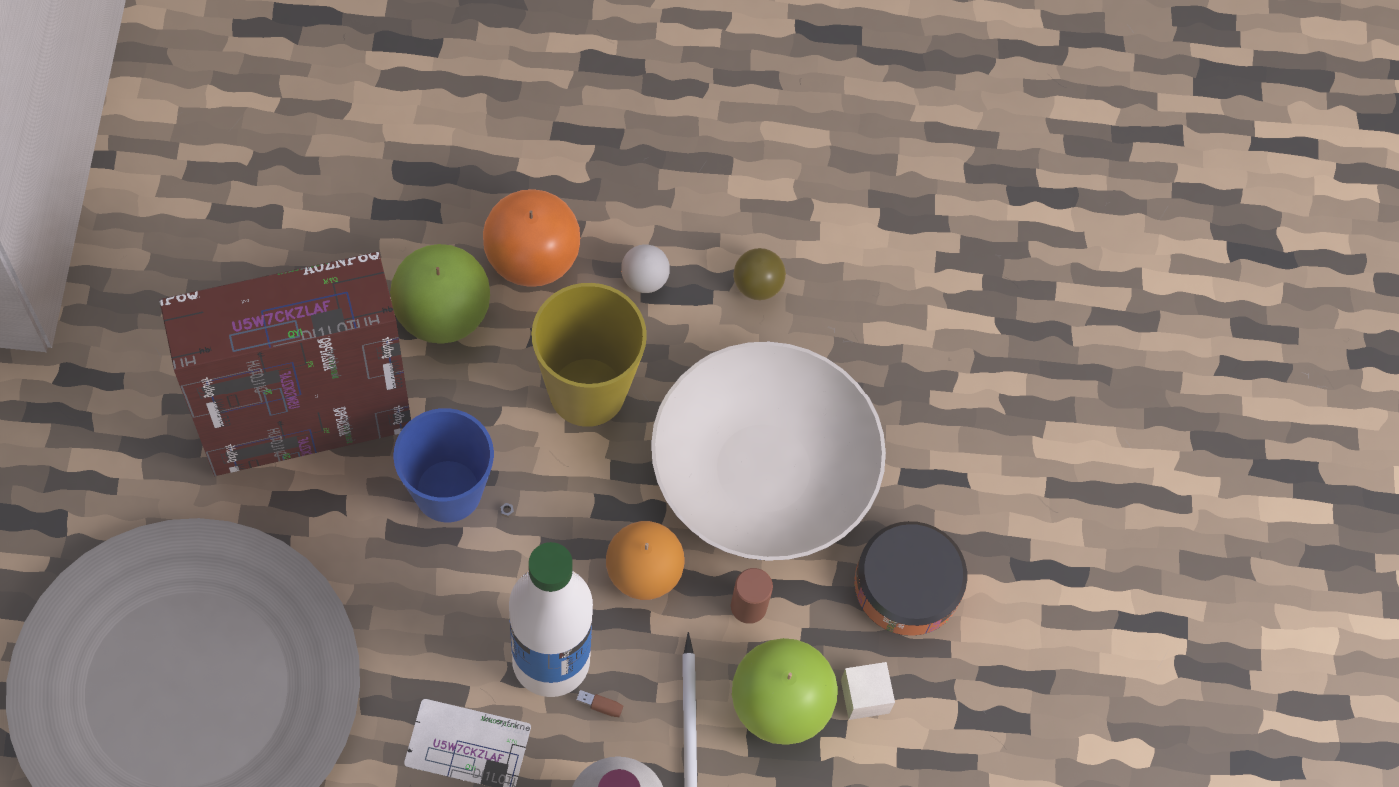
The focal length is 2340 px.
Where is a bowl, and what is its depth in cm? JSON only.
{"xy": [768, 450], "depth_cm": 187.9}
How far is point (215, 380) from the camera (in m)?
1.69
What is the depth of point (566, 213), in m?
1.89
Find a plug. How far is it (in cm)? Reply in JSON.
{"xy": [600, 704], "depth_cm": 178.2}
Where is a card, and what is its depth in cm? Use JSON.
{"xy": [467, 744], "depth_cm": 177.5}
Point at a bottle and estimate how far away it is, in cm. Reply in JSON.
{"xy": [550, 623], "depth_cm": 164.8}
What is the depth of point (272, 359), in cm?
167.9
